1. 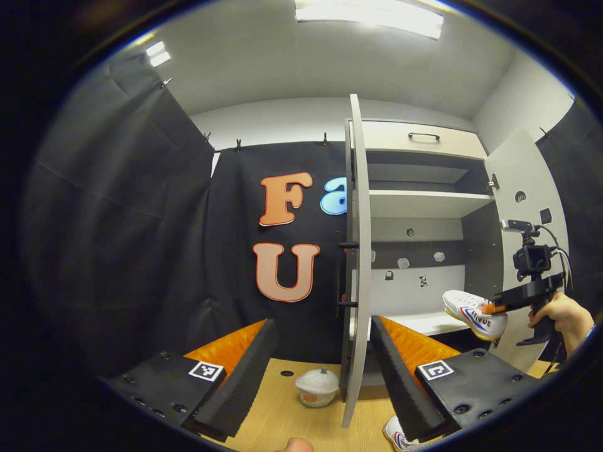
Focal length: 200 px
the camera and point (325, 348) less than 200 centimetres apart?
Yes.
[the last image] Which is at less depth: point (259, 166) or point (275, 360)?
Point (275, 360).
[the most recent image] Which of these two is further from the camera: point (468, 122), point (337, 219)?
Point (468, 122).
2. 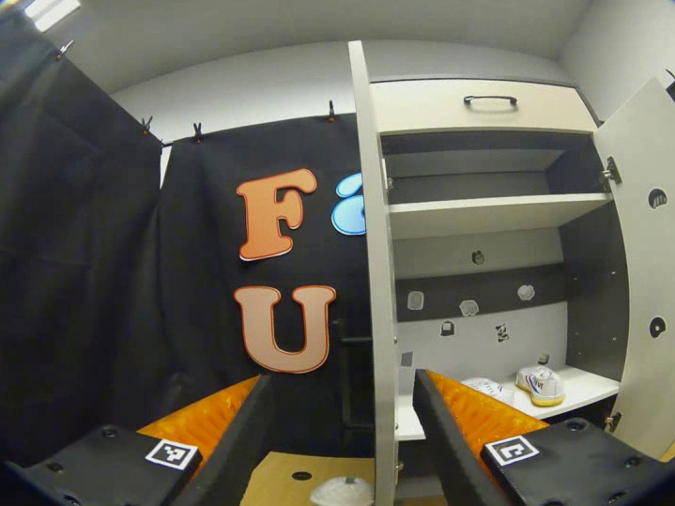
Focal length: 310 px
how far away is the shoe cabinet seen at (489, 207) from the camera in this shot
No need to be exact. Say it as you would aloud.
Forty-nine centimetres.
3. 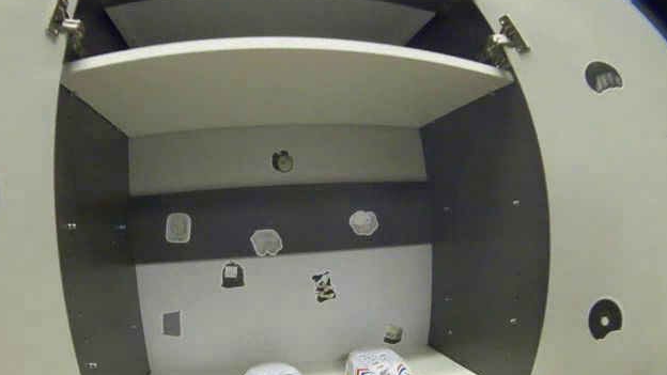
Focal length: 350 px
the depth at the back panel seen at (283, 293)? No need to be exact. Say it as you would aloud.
Fifty centimetres.
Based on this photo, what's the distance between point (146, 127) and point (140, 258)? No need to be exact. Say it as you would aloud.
Twenty-two centimetres.
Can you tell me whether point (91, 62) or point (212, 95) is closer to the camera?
Point (91, 62).
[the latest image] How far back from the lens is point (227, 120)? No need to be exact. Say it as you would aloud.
Forty-seven centimetres.
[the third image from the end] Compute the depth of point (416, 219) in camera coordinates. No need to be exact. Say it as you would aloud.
Seventy centimetres.
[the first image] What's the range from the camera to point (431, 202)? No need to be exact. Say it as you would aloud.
Fifty-four centimetres.
